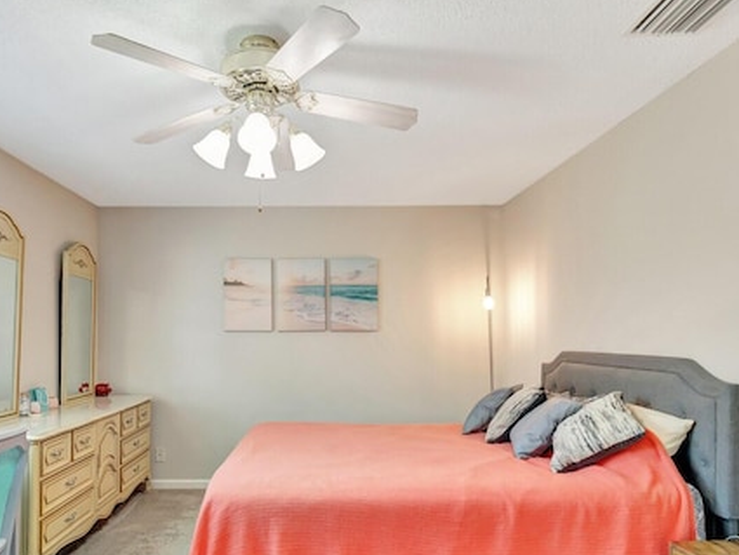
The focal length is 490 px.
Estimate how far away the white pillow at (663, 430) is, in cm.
216.2
